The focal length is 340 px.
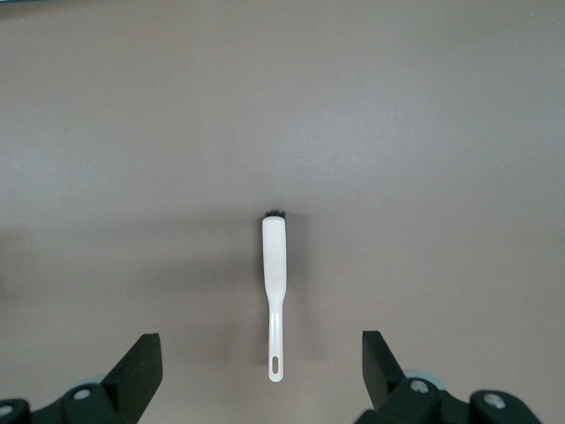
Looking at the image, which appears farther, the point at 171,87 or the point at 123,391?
the point at 171,87

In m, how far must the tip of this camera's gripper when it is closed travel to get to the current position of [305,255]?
0.467

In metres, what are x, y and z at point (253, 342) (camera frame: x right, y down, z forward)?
(-0.059, 0.247, 0.653)

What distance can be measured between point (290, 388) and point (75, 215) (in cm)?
52.4

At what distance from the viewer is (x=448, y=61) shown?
22.62 inches

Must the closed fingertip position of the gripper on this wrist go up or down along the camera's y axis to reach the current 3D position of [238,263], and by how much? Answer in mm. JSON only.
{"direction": "down", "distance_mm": 33}

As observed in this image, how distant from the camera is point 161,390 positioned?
2.206 ft

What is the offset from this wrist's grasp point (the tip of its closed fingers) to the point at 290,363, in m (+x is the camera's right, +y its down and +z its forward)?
(0.023, 0.229, 0.492)

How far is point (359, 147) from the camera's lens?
59.9 cm

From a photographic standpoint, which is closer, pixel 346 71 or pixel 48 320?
pixel 346 71

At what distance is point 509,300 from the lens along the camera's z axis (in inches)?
24.55

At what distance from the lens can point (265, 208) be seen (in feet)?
2.031

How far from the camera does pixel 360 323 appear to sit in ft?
2.100

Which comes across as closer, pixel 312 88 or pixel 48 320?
pixel 312 88

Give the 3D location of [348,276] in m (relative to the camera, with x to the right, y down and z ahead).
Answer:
(0.117, 0.117, 0.630)

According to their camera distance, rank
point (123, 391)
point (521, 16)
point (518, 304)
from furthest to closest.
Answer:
point (518, 304), point (521, 16), point (123, 391)

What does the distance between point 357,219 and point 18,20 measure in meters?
0.690

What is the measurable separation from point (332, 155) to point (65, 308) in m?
0.587

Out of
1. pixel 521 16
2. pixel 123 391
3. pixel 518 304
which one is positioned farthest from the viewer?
pixel 518 304

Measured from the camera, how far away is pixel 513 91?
57.6cm

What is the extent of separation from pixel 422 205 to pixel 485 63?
0.260 m

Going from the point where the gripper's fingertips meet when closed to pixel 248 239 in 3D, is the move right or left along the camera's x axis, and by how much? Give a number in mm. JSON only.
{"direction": "left", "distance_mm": 56}

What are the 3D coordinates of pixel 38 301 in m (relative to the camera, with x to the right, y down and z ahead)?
(-0.479, 0.172, 0.658)

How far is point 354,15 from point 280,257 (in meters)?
0.428

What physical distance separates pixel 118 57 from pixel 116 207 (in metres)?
0.264

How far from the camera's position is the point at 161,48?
59.0 centimetres

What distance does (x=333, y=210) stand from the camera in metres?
0.615
